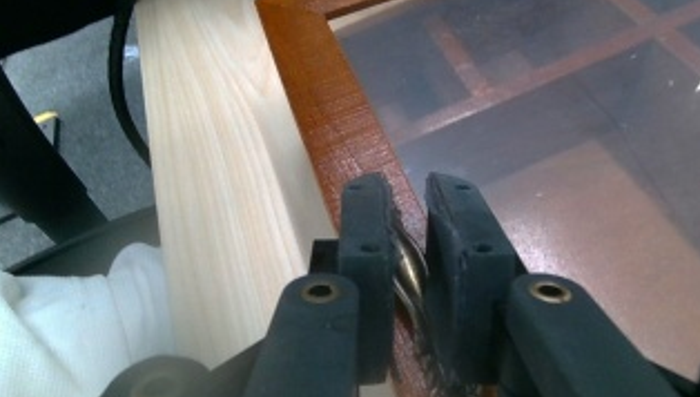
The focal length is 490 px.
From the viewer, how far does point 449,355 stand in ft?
0.278

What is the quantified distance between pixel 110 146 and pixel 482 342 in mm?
1437

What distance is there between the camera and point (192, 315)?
21.2 centimetres

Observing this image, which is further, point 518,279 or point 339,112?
point 339,112

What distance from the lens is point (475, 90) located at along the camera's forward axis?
186mm

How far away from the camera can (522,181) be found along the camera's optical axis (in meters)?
0.168

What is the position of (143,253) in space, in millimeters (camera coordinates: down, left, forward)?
(37, 141, 337)

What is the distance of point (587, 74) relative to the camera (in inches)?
7.24

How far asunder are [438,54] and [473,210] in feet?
0.400

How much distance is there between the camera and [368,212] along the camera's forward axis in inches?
3.68

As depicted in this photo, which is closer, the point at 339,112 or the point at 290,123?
the point at 339,112

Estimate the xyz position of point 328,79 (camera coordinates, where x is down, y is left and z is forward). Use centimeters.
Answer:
(-4.5, 0.8, 18.2)

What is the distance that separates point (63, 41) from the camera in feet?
5.536

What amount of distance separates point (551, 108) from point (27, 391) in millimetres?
283

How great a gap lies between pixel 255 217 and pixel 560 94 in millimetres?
143

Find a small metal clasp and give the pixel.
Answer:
[409, 273]

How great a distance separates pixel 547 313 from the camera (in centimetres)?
6.6

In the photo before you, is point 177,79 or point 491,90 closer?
point 491,90
